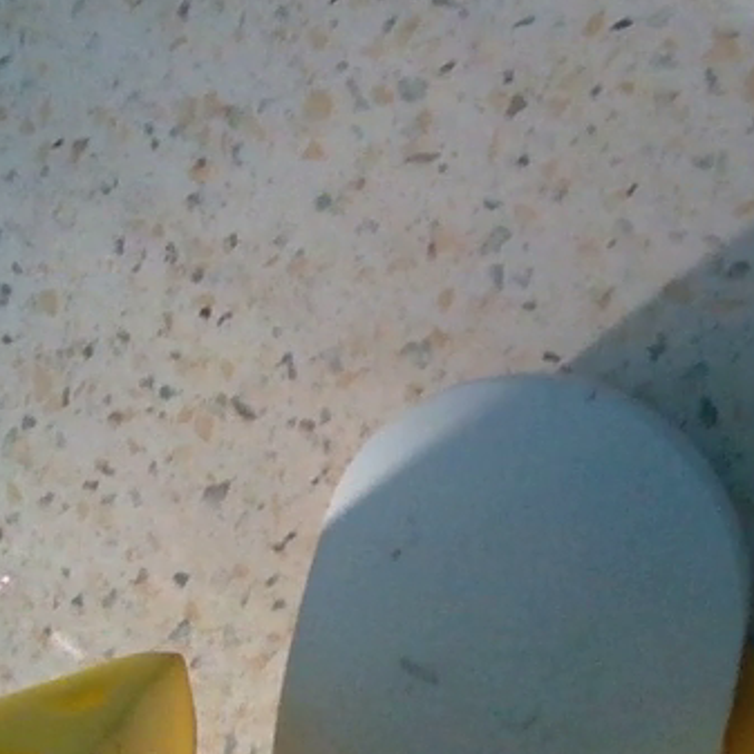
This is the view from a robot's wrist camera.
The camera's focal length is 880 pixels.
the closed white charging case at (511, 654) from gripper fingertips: 2.2 cm.
